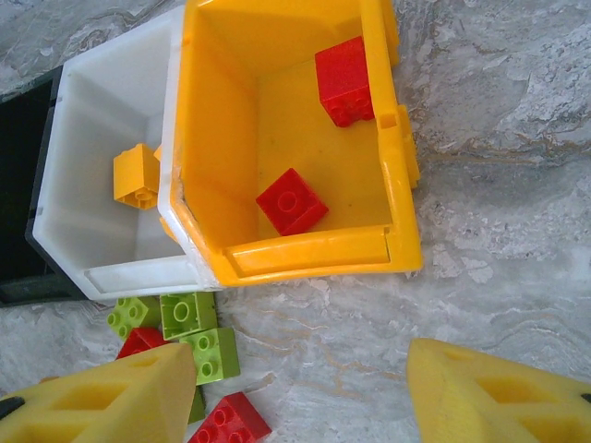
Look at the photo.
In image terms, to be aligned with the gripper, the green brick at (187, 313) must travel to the right.
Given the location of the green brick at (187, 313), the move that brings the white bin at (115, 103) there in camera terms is 3 in right, 6 in down and 2 in back.
